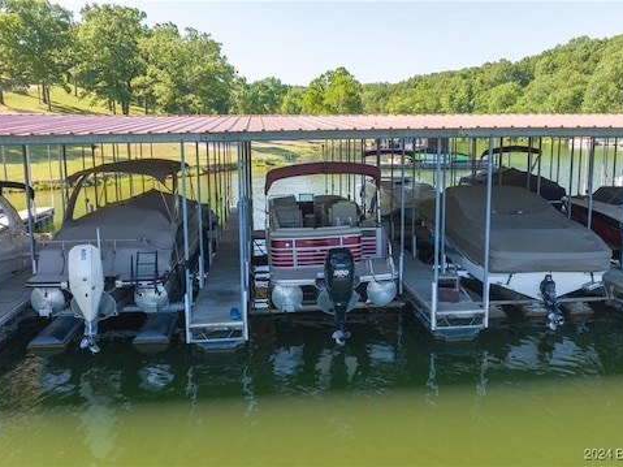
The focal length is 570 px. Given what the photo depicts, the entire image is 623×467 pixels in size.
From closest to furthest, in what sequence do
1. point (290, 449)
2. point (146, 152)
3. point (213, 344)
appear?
1. point (290, 449)
2. point (213, 344)
3. point (146, 152)

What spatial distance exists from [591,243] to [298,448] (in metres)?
5.61

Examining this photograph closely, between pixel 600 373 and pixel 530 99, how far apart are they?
78797 millimetres

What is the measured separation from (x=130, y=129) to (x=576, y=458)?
22.7ft

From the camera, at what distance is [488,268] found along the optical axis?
28.1 feet

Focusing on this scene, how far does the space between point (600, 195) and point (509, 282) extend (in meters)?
5.21

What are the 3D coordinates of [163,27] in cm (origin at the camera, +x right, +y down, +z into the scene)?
(-1430, -1984, 5545)

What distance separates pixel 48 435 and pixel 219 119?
7.96m

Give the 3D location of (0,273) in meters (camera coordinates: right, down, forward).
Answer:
(-5.42, 0.70, 10.08)

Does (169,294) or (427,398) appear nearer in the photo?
(427,398)

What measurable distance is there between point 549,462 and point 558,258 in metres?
3.56

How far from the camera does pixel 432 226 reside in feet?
38.0

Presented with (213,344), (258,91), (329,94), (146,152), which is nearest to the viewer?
(213,344)

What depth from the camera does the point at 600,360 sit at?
26.3ft

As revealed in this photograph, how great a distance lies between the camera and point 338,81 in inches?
2432

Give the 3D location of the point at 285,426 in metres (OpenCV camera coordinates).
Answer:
(-0.29, 2.19, 6.50)

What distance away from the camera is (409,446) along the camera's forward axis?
6061mm

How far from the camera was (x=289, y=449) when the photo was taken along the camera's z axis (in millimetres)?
6069

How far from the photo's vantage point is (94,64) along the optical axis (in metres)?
42.2

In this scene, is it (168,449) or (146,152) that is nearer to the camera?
(168,449)

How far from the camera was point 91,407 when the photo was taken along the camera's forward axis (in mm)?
6966

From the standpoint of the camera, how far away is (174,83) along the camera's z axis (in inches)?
1732
